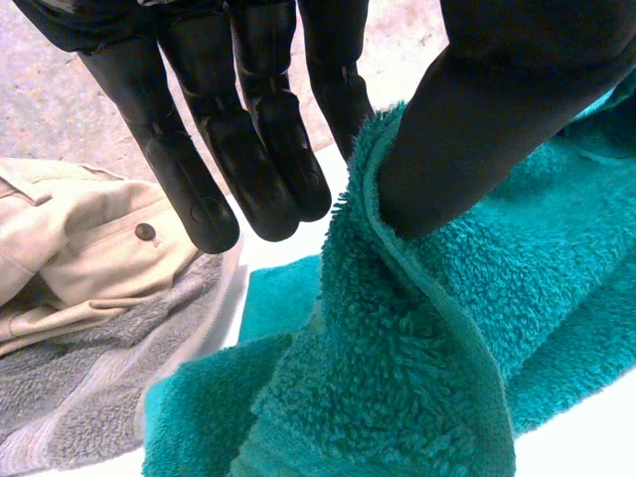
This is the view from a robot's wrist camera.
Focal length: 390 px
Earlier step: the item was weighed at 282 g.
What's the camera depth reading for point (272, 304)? Approximately 282 mm.
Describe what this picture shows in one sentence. A black robotic hand reaches over a teal towel on a white surface, with a beige garment and a grey fabric item lying to the left.
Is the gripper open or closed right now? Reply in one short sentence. The gripper looks open, with its fingers extended and apart from the thumb.
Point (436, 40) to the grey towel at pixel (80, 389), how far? 809 mm
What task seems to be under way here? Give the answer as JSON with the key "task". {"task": "handling or folding laundry"}
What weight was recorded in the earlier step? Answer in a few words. 282 g
